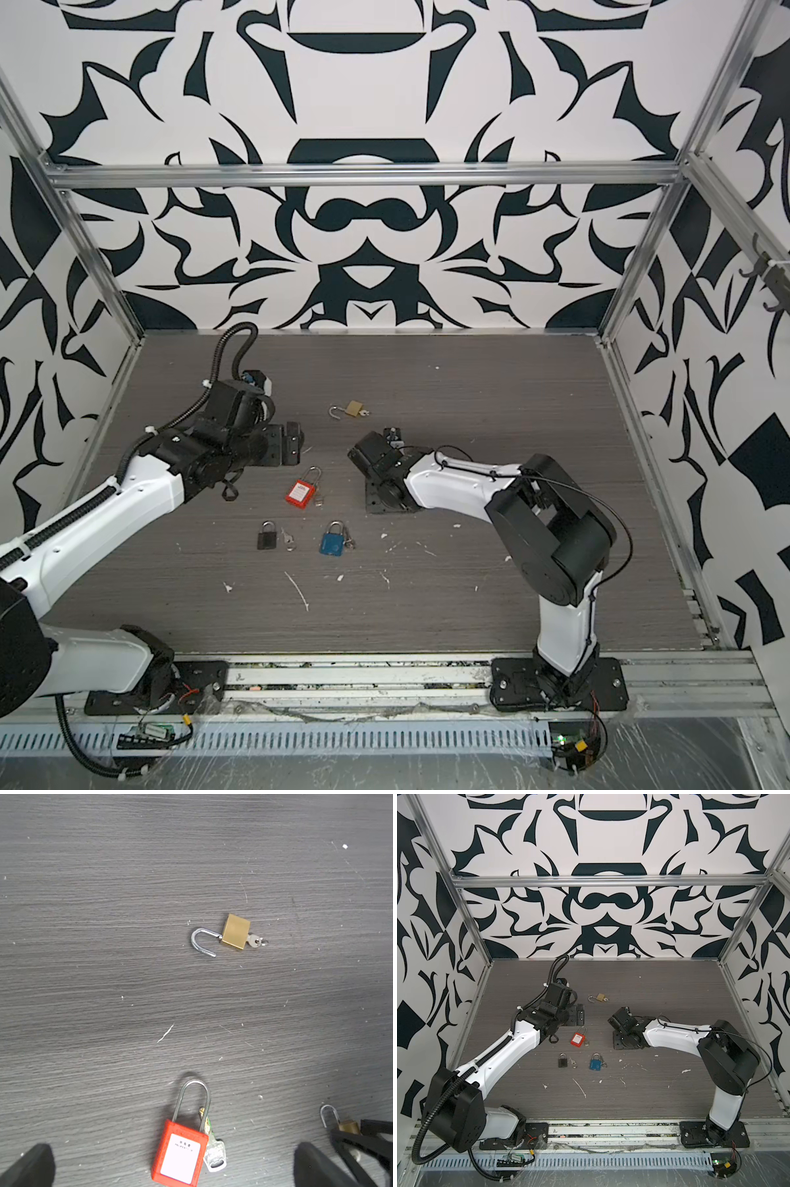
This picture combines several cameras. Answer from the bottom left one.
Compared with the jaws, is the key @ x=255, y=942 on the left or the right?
Right
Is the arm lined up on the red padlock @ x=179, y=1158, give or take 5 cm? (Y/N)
N
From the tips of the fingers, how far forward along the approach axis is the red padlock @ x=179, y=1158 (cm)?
8.3 cm
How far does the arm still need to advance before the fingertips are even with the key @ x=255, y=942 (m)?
0.242 m
